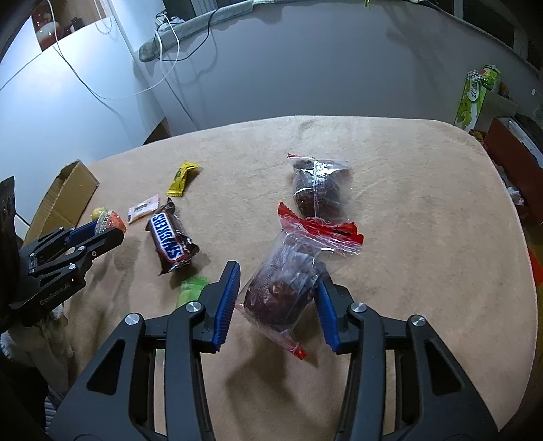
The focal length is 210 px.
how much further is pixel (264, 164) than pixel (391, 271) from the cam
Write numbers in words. Eight centimetres
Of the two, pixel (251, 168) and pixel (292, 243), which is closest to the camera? Pixel (292, 243)
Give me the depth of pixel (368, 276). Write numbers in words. Thirteen centimetres
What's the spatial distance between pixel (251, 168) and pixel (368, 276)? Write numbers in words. Fifteen centimetres
